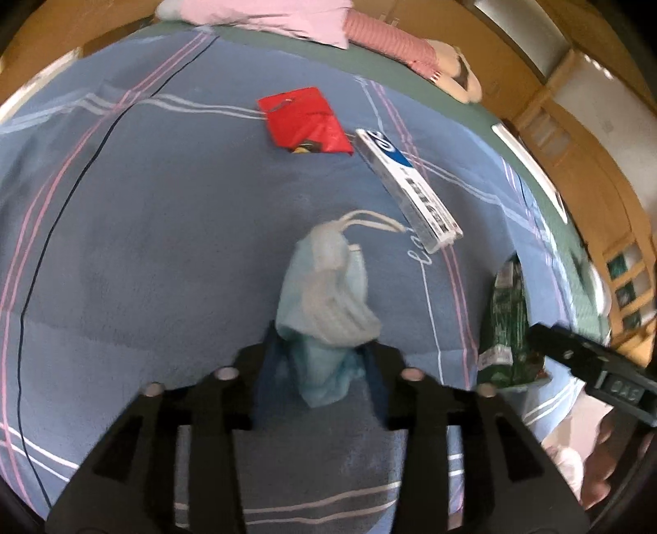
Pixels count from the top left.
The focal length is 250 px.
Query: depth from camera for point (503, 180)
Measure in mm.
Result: About 400 mm.
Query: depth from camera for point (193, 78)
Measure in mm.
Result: About 220 mm.
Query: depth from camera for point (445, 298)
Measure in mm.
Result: About 184 mm.
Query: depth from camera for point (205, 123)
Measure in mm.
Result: About 186 mm.
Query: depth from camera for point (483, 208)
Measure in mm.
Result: About 291 mm.
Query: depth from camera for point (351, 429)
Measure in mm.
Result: About 114 mm.
